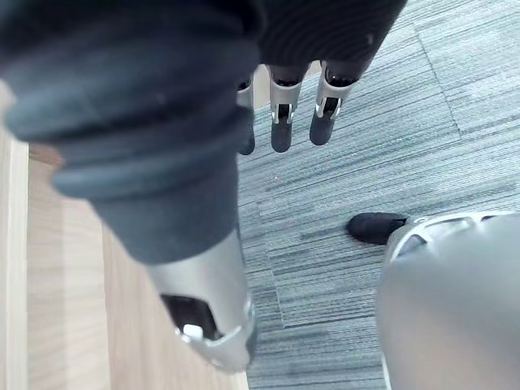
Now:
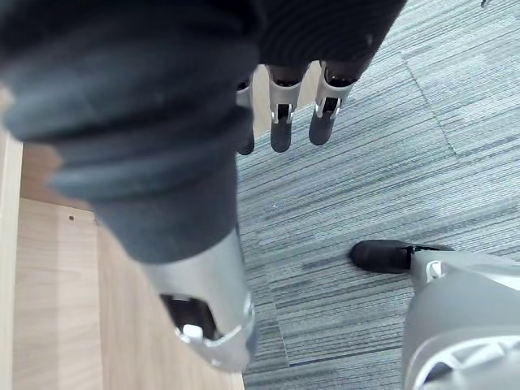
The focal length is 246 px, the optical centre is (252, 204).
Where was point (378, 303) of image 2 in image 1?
[371, 272]
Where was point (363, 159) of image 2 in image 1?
[367, 133]
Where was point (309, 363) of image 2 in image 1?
[302, 326]
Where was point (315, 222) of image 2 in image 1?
[316, 194]
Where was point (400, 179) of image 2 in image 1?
[402, 154]
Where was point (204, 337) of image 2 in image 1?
on the gripper
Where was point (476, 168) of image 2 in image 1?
[478, 145]
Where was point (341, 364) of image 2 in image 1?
[333, 327]
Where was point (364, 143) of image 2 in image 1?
[369, 117]
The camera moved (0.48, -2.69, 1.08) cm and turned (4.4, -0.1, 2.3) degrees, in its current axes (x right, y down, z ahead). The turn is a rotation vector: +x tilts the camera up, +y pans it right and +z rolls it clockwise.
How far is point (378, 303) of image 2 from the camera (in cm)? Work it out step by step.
Same point in image 1: (371, 272)
Lens distortion: small
Without the rotation = (371, 272) rotated by (-4.4, 0.1, -2.3) degrees = (377, 288)
Parallax in y = 288 - 303 = -15 px
Pixels from centre = 288 - 204 = 84 px
Depth = (focal length * move down - pixels from centre * move ahead) / parallax = (246 * (-2.69) - 84 * 1.08) / (-15) = (-661.74 - 90.72) / (-15) = -752.46 / (-15) = 50.2 cm
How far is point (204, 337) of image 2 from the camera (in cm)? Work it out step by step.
Same point in image 1: it moves with the camera, so can't triangulate
Depth ≈ 7.7 cm
